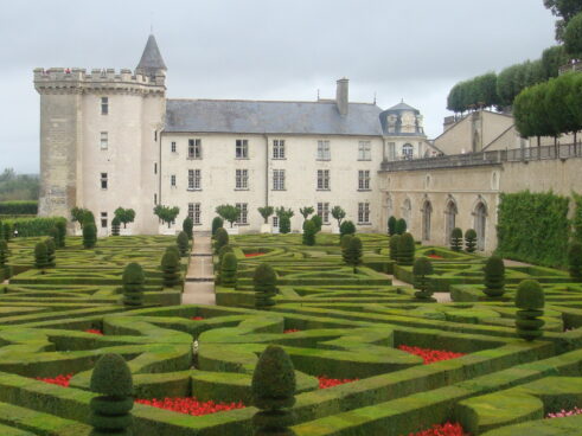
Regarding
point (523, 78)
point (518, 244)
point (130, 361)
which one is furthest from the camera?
point (523, 78)

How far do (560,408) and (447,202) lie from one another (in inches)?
1303

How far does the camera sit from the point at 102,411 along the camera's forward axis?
28.7ft

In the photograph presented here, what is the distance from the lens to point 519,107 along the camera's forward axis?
129ft

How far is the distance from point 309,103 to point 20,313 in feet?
140

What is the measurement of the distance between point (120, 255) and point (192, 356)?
1895 cm

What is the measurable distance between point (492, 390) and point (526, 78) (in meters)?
52.3

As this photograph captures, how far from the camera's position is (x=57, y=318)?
55.0 ft

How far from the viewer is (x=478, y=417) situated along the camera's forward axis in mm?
10429

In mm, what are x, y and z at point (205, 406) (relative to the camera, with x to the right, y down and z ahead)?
(-1239, 2747, 11135)

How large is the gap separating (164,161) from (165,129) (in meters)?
2.24

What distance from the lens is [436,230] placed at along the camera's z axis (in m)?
45.5

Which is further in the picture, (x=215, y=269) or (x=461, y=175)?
(x=461, y=175)

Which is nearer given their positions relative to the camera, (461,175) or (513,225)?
(513,225)

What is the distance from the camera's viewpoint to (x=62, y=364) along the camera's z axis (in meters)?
12.7

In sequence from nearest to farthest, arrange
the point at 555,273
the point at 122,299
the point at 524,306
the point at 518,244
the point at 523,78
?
1. the point at 524,306
2. the point at 122,299
3. the point at 555,273
4. the point at 518,244
5. the point at 523,78

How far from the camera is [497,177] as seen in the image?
3828cm

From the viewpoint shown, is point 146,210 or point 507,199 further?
point 146,210

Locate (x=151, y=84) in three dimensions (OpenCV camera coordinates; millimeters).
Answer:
(-9666, -9222, 52917)

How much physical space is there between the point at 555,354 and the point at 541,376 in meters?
2.16

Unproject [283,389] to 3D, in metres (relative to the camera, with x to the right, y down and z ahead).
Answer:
(-0.08, 1.94, 8.72)

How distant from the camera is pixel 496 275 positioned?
20.5 metres

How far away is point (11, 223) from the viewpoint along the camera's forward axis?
4361cm
